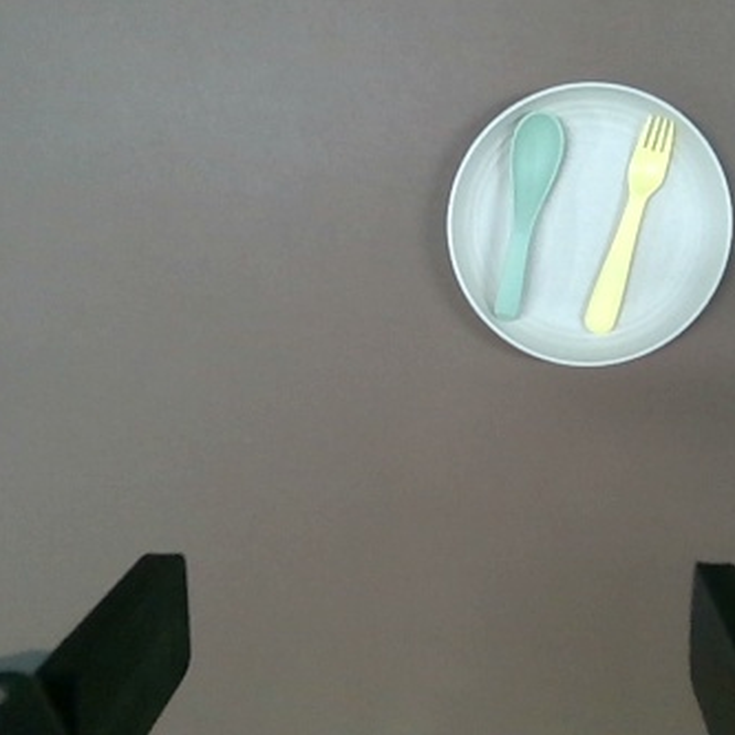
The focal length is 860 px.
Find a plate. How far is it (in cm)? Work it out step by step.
Location: (676, 257)
Endpoints: (487, 326), (690, 123)
Size in the image = √((690 − 487)² + (326 − 123)²) = 287 px
Real size ≈ 20.5 cm
Distance = focal length × real size / size in the image = 860 × 20.5 / 287 = 61.4 cm
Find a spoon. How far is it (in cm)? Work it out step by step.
Location: (530, 208)
Endpoints: (519, 311), (541, 114)
Size in the image = √((541 − 519)² + (311 − 114)²) = 198 px
Real size ≈ 14.3 cm
Distance = focal length × real size / size in the image = 860 × 14.3 / 198 = 62.1 cm
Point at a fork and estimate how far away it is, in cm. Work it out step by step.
Location: (630, 226)
Endpoints: (593, 333), (664, 117)
Size in the image = √((664 − 593)² + (333 − 117)²) = 227 px
Real size ≈ 16.3 cm
Distance = focal length × real size / size in the image = 860 × 16.3 / 227 = 61.8 cm
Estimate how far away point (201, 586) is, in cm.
66.6
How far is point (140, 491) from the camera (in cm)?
65.7
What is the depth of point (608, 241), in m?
0.62
